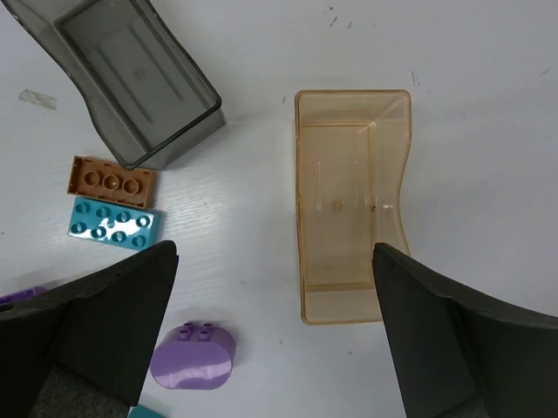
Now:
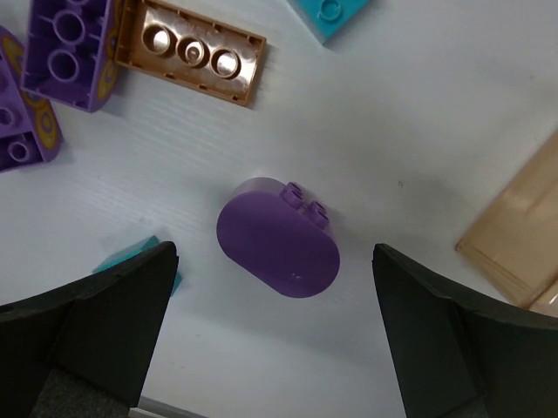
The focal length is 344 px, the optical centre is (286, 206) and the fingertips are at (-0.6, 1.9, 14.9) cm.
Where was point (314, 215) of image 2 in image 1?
[200, 336]
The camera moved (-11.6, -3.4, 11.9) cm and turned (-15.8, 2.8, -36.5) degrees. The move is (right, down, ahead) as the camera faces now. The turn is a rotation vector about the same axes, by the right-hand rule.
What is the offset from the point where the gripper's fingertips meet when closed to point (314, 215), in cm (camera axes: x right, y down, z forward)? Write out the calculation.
Match in image 1: (200, 336)
Lens distortion: small
Without the rotation = (200, 336) rotated by (15.8, -2.8, 36.5) degrees = (156, 164)
Disparity in x = 156 − 314 = -158 px
Pixels from centre = 156 − 286 = -130 px
Depth = (focal length × move right − pixels from centre × move ahead) / disparity = (344 × (-11.6) − (-130) × 11.9) / (-158) = (-3990.4 − (-1547)) / (-158) = -2443.4 / (-158) = 15.5 cm
Right of the camera = (x − centre x) × depth / focal length = (314 − 286) × 15.5 / 344 = 1.3 cm
Down from the camera = (y − centre y) × depth / focal length = (215 − 206) × 15.5 / 344 = 0.4 cm
From the fingertips = (right, down, depth) − fingertips = (1.3, 0.4, 15.5) − (-0.6, 1.9, 14.9) = (1.9, -1.5, 0.6) cm
If I closed now, would that point be between the fingertips? maybe
